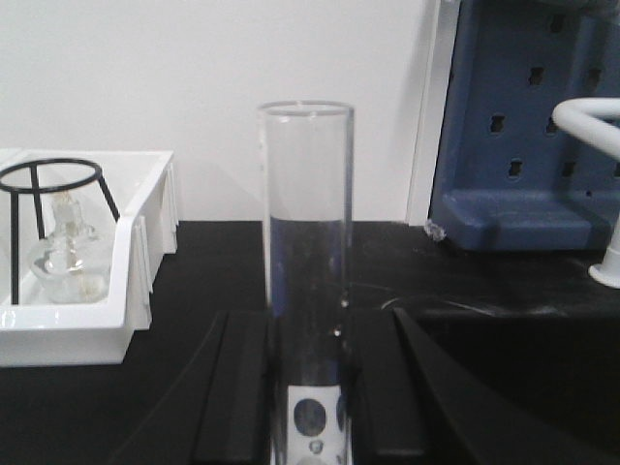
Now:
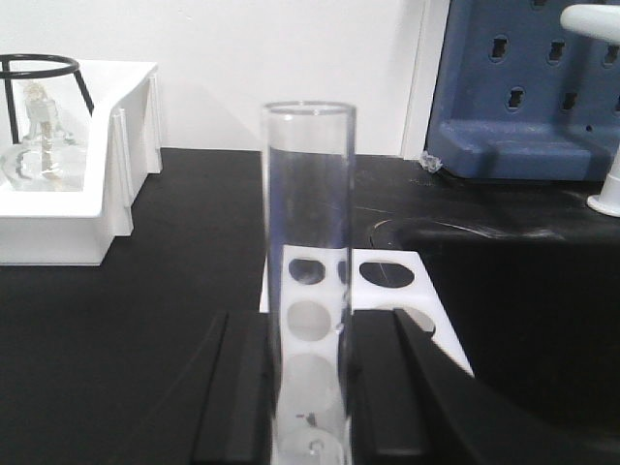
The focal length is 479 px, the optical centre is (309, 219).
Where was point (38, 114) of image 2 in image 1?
[63, 216]
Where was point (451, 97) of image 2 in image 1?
[453, 169]
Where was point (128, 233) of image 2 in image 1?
[147, 327]
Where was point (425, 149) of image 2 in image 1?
[429, 217]
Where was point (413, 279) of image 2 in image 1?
hidden
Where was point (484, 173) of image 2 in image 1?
[487, 246]
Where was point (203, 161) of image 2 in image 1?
[216, 235]
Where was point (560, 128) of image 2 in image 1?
[560, 195]
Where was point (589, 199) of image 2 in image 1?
[591, 268]
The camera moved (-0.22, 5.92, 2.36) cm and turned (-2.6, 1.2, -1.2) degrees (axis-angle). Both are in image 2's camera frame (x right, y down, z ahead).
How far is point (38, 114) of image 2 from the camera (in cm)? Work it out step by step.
In image 1: (63, 216)
Lens distortion: small
Corrected for the turn = (63, 216) rotated by (2.6, -1.2, 1.2) degrees = (50, 189)
Parallax in y = 189 - 114 = 75 px
Pixels from centre = 189 - 219 = -30 px
Depth = (focal length * move down - pixels from centre * move ahead) / parallax = (479 * 5.92 - (-30) * 2.36) / 75 = (2835.68 - (-70.8)) / 75 = 2906.48 / 75 = 38.8 cm
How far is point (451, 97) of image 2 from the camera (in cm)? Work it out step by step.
In image 1: (453, 169)
Lens distortion: small
Corrected for the turn = (453, 169) rotated by (2.6, -1.2, 1.2) degrees = (444, 150)
Parallax in y = 150 - 97 = 53 px
Pixels from centre = 150 - 219 = -69 px
Depth = (focal length * move down - pixels from centre * move ahead) / parallax = (479 * 5.92 - (-69) * 2.36) / 53 = (2835.68 - (-162.84)) / 53 = 2998.52 / 53 = 56.6 cm
